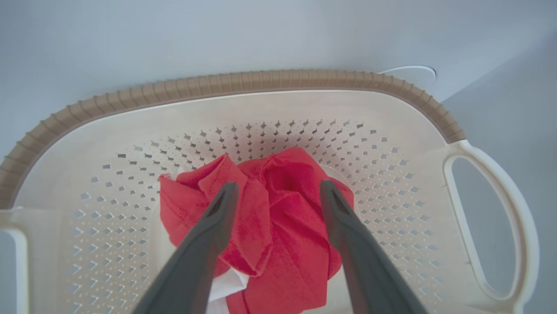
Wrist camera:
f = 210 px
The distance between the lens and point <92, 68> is 13 cm.
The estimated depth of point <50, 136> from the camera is 15 cm.
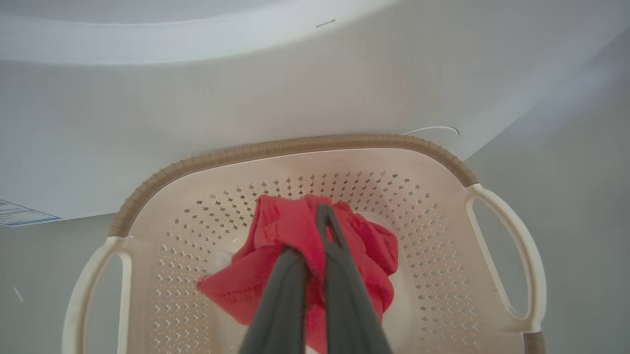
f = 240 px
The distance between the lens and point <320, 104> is 21 cm.
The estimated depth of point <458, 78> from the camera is 21 cm.
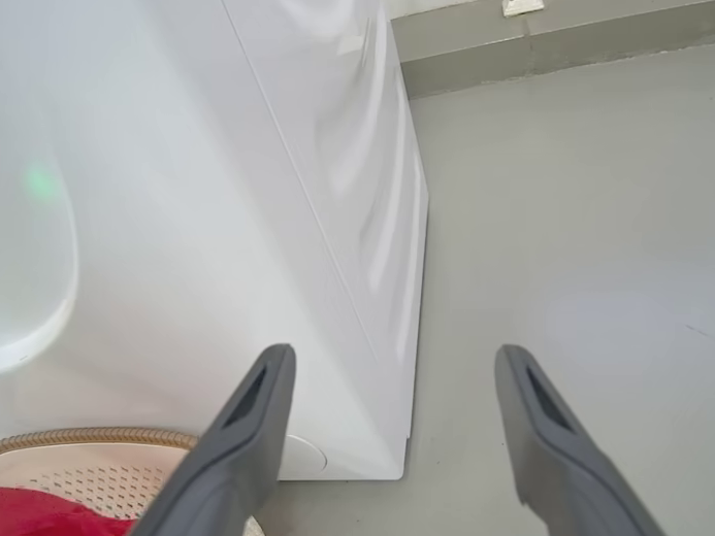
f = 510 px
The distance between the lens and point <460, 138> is 88 cm.
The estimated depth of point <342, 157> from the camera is 37 cm.
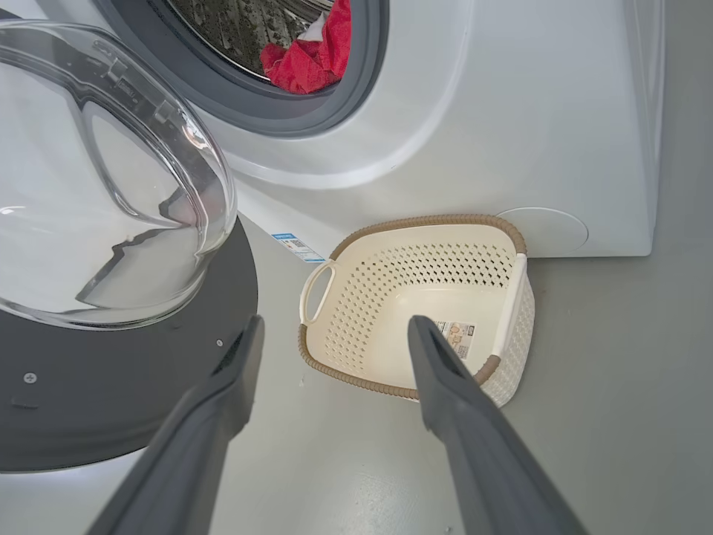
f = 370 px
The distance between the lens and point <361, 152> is 47 cm.
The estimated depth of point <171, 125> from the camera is 35 cm.
